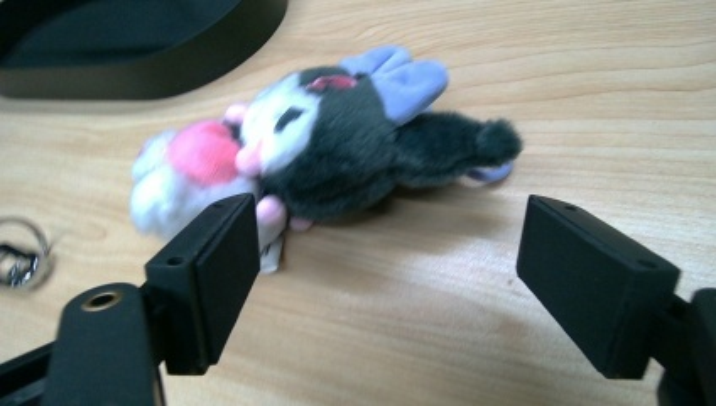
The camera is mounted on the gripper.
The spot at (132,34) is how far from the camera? Around 29.8 cm.
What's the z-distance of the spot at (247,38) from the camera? Somewhere near 23.1 cm.
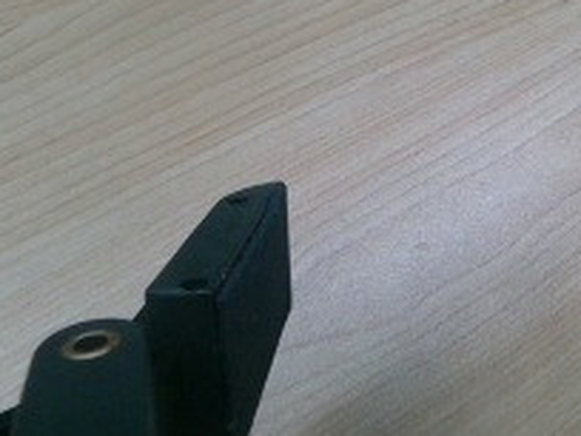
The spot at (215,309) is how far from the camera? Around 7.1 cm.
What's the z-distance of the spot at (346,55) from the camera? Somewhere near 18.1 cm.
